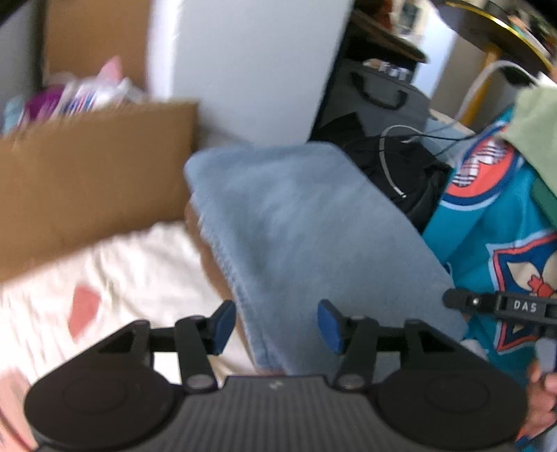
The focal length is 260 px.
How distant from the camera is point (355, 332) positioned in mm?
88

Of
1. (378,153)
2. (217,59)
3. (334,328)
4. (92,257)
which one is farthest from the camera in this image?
(378,153)

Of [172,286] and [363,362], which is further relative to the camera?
[172,286]

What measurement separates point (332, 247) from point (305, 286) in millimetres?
62

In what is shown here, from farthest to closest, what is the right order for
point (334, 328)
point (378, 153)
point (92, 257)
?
point (378, 153) > point (92, 257) > point (334, 328)

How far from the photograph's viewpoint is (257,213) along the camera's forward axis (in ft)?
0.86

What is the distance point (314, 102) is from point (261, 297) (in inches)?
13.89

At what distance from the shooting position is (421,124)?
609 mm

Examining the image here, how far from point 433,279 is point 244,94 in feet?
1.15

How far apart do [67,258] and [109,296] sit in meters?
0.12

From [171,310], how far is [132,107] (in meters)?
0.26

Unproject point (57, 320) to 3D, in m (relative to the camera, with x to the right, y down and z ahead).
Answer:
(-0.310, 0.105, 0.263)

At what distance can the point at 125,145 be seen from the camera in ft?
0.86

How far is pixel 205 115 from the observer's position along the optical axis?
12.72 inches

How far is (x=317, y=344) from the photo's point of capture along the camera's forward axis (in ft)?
0.62

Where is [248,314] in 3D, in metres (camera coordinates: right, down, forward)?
(-0.022, 0.053, 0.200)

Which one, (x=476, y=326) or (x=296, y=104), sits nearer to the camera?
(x=476, y=326)

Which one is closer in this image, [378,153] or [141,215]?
[141,215]

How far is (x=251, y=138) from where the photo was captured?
0.39 meters

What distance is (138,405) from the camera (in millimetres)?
47

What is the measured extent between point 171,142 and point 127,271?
193 mm

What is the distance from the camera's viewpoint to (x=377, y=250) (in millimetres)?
281

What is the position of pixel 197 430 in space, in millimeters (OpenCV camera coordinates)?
(-17, 39, 44)
